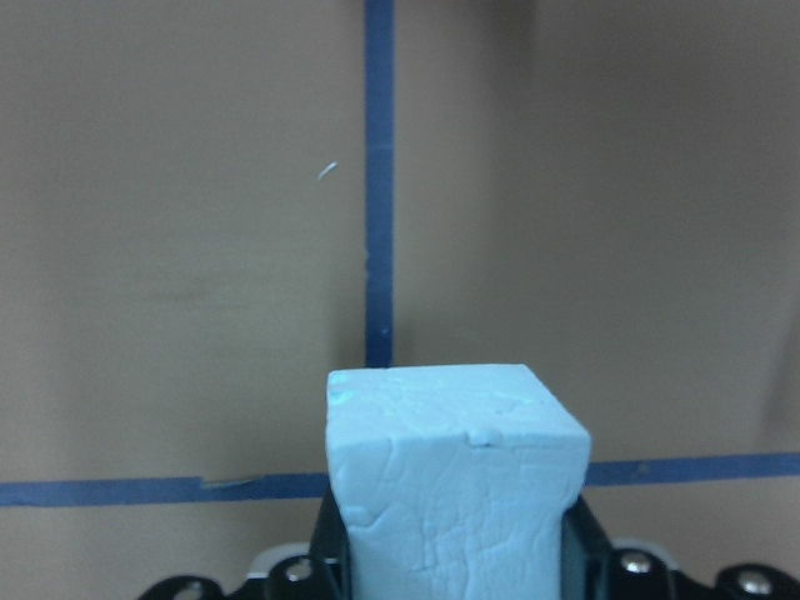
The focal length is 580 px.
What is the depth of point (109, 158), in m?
0.194
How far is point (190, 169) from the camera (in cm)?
19.6
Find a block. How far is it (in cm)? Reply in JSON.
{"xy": [456, 461], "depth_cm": 13.3}
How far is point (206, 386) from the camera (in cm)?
20.7
